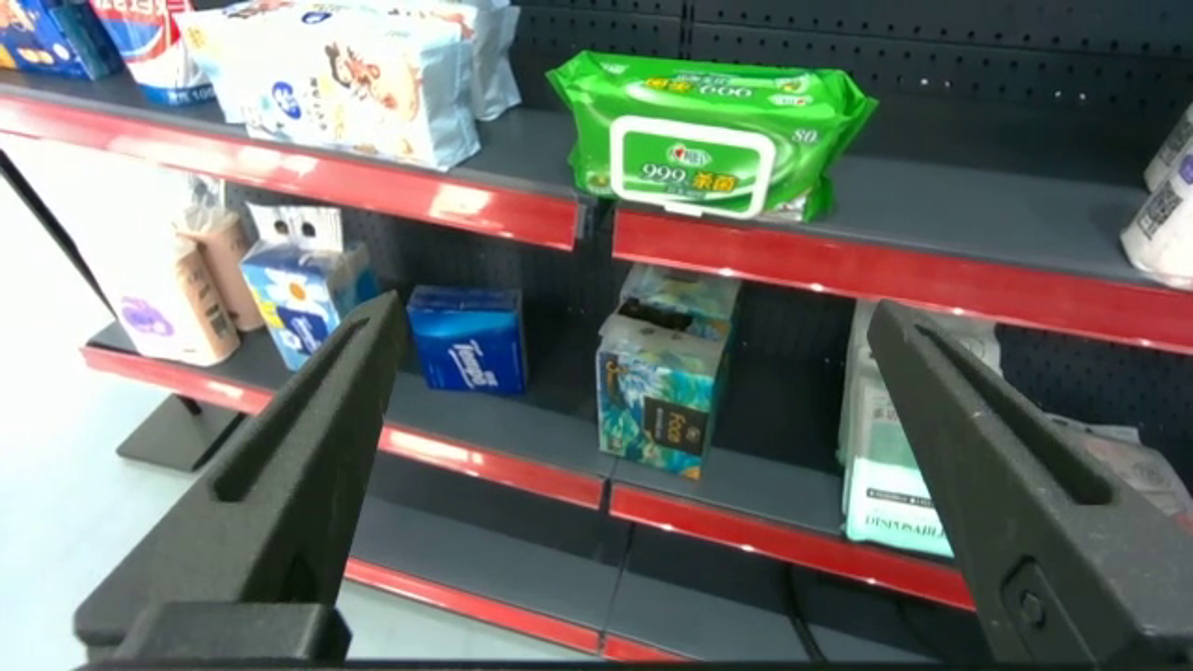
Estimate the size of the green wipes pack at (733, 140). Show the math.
True span ≈ 18.5 cm
Endpoints: (578, 129), (844, 149)
Span in pixels = √((844 − 578)² + (149 − 129)²) = 267 px
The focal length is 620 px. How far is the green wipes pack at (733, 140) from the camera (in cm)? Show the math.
Distance from the camera = focal length × true span / span in pixels = 620 × 18.5 / 267 = 43.0 cm
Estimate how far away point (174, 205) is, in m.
0.85
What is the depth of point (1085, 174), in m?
0.52
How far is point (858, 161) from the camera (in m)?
0.54
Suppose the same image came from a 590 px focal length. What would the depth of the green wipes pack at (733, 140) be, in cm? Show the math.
Distance from the camera = focal length × true span / span in pixels = 590 × 18.5 / 267 = 40.9 cm
